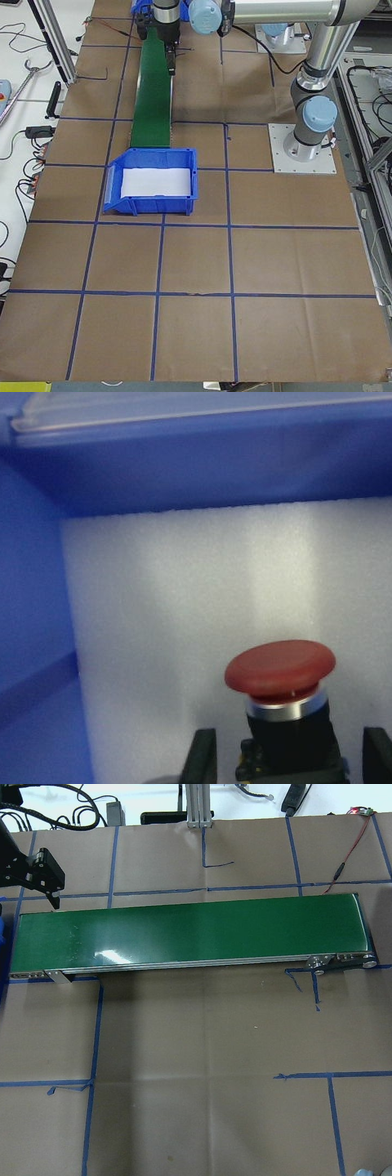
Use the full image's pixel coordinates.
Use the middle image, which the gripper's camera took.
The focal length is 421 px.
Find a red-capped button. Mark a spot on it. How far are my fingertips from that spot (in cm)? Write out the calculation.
Where the fingertips would meet: at (289, 750), depth ≈ 16.0 cm
Red-capped button: at (280, 670), depth ≈ 14.2 cm
Ahead = object depth − fingertip depth = 14.2 − 16.0 = -1.8 cm
Right of the fingertips ≈ -0.4 cm
Down from the fingertips ≈ -3.4 cm
Straight-line distance = √(ahead² + right² + down²) = √((-1.8)² + (-0.4)² + (-3.4)²) = 3.9 cm
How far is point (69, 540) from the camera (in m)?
0.168
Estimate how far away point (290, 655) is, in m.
0.152
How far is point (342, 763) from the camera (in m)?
0.143
